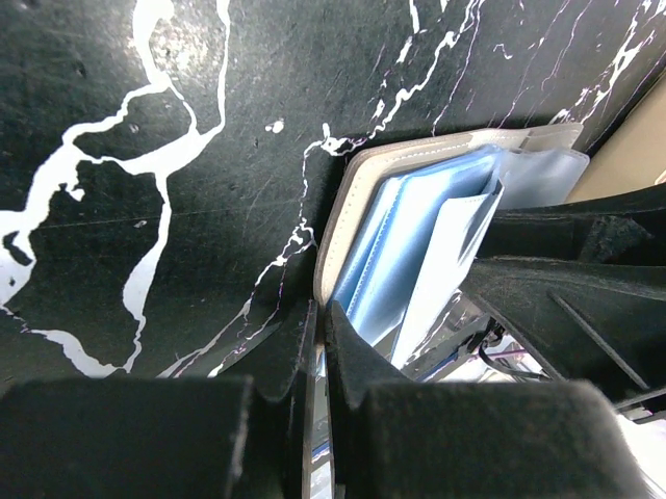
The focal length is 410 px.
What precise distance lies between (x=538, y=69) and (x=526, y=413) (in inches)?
6.07

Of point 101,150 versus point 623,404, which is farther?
point 623,404

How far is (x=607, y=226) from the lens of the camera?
16.1 centimetres

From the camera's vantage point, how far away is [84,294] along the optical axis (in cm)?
8.5

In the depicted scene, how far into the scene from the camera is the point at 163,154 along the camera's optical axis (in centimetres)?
7.6

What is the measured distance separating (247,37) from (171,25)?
14 millimetres

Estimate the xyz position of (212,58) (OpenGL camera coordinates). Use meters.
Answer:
(-0.019, 0.034, -0.070)

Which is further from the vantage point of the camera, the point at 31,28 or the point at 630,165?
the point at 630,165

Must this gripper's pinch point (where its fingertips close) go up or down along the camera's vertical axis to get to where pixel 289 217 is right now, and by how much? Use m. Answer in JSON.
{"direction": "up", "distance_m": 0.028}

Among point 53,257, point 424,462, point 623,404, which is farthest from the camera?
point 623,404

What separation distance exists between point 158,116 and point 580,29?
0.157m

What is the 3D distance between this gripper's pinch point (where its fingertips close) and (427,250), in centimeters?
4.5

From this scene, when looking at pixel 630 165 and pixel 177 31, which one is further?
pixel 630 165

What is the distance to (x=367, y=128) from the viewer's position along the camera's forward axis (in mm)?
109

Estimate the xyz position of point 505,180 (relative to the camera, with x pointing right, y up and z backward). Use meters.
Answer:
(0.076, 0.031, -0.172)

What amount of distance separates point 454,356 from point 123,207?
435 millimetres

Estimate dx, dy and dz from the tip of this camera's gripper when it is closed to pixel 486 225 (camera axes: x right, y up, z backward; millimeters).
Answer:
(68, 30, -18)

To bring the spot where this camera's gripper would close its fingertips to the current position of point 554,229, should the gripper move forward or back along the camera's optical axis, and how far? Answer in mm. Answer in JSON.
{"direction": "forward", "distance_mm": 20}

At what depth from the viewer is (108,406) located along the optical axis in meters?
0.033

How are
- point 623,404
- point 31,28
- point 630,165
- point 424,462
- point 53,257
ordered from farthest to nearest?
point 630,165
point 623,404
point 53,257
point 31,28
point 424,462

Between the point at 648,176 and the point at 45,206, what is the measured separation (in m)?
0.304

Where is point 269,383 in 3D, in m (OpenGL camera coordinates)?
(-0.010, -0.024, -0.073)

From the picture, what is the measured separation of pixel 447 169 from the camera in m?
0.130

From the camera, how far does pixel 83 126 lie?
0.210 feet

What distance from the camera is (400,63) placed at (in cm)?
10.0

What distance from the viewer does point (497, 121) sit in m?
0.154

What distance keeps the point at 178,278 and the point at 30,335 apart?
0.104 ft
